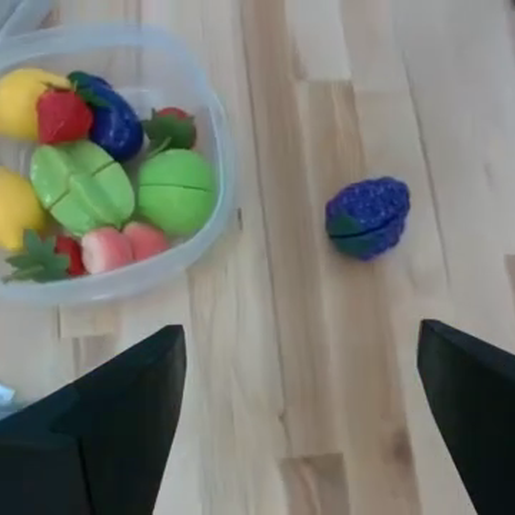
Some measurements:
With y measured upward from the image's bottom edge, which of the small pink fruit @ (103, 242) or the red strawberry @ (62, 109) comes first when sorting by y descending?
Answer:
The red strawberry.
If a printer prints this photo starting from its bottom edge, which of the red strawberry @ (62, 109) or the small pink fruit @ (103, 242) gets printed first?
Answer:
The small pink fruit.
Sweeping sideways from the photo's centre, which direction gets you to the edge without ever passing the small pink fruit @ (103, 242), right or left?
Answer:
Right.
